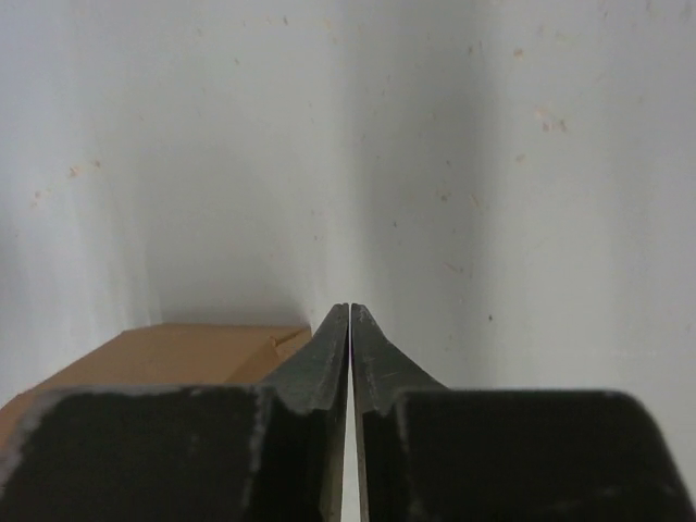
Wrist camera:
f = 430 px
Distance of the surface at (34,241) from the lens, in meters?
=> approximately 0.525 metres
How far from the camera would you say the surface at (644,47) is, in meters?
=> approximately 0.250 metres
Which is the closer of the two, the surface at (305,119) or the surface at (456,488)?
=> the surface at (456,488)
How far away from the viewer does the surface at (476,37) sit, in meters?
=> approximately 0.286 metres
